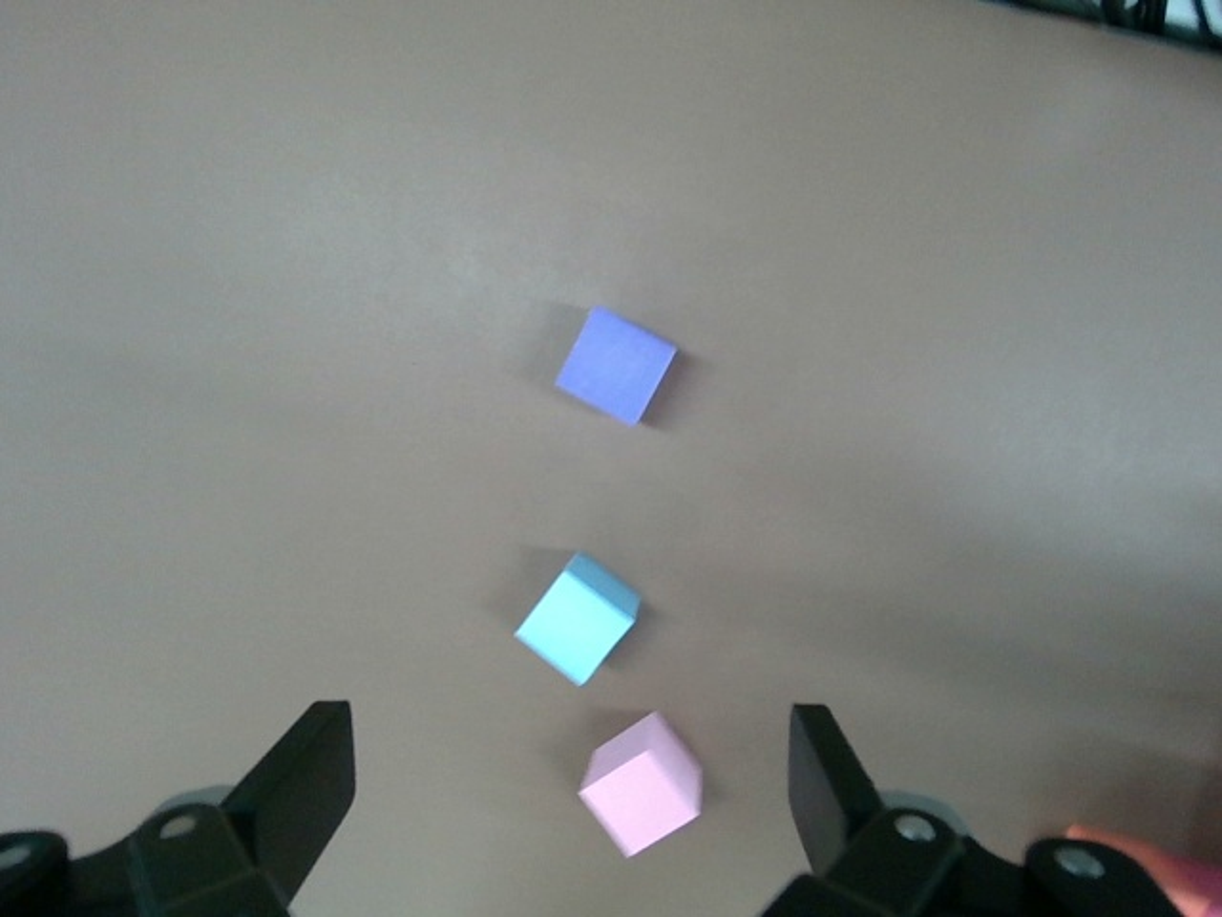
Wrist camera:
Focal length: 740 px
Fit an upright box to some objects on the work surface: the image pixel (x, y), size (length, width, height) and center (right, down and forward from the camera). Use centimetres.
blue cube: [587, 610]; [7.0, 6.1, 5.9]; [-2.0, 11.3, 54.7] cm
pink cube: [642, 786]; [7.3, 6.9, 6.3]; [2.5, 23.7, 55.4] cm

